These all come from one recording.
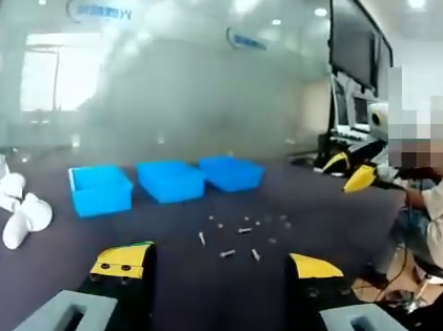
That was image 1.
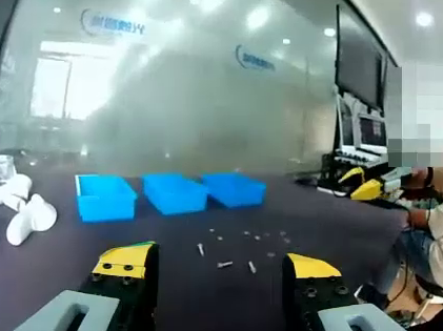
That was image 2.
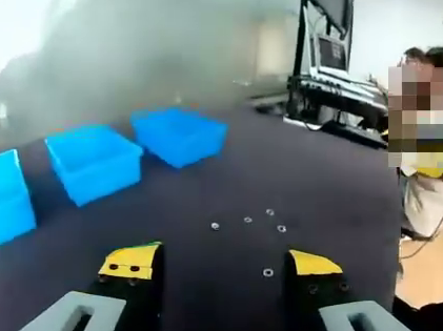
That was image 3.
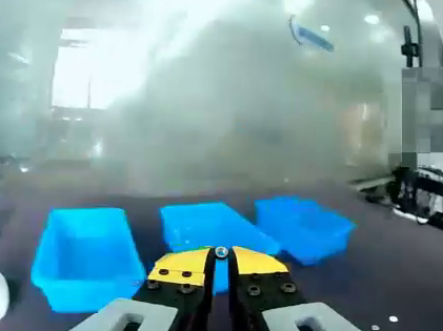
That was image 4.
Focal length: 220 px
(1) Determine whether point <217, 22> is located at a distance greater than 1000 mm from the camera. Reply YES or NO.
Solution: NO
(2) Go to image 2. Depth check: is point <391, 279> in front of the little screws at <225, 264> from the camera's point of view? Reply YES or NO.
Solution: NO
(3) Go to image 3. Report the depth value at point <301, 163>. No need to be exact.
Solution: 414 mm
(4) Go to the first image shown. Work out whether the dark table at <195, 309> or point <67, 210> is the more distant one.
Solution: point <67, 210>
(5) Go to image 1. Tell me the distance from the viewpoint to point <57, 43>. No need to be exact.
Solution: 473 mm
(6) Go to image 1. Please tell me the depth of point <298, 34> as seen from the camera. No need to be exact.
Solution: 1079 mm
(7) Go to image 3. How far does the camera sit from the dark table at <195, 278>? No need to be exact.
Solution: 185 mm
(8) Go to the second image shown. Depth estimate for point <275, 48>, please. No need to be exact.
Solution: 997 mm
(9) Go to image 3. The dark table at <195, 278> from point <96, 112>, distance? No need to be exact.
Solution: 540 mm
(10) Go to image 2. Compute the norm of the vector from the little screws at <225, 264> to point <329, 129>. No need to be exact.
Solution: 1383 mm
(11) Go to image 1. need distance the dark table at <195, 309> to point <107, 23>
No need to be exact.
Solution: 786 mm
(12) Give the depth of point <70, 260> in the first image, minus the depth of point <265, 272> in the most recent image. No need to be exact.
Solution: 145 mm
